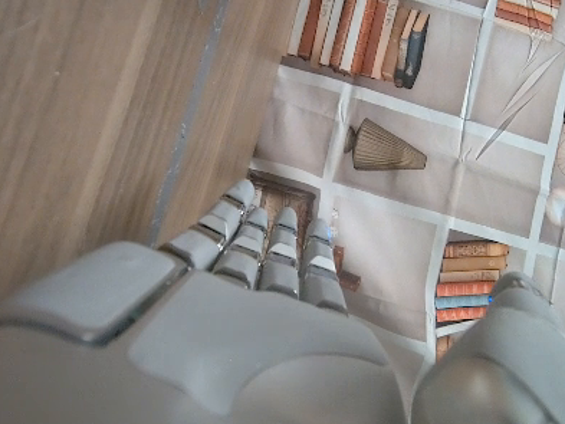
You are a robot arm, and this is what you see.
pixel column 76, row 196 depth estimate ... 15.8 cm
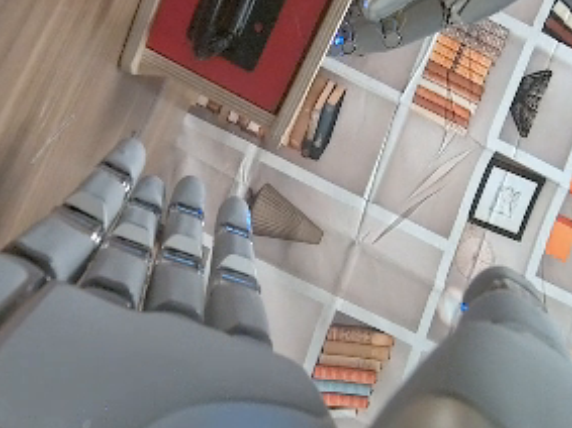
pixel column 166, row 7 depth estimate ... 25.2 cm
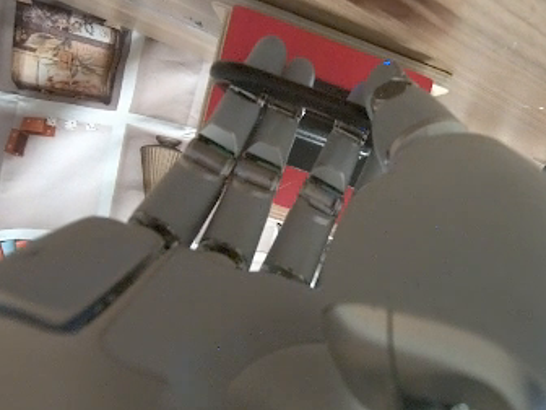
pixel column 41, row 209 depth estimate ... 61.7 cm
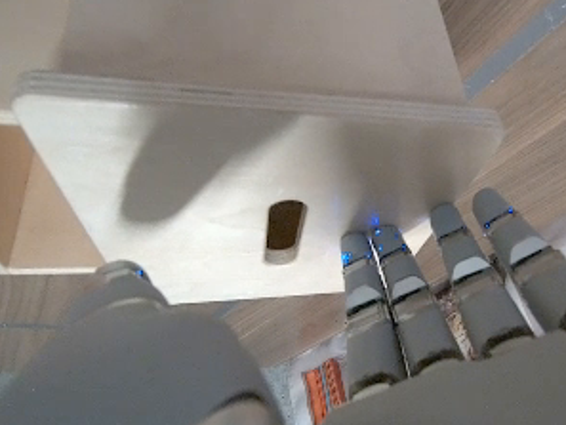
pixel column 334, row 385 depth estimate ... 80.0 cm
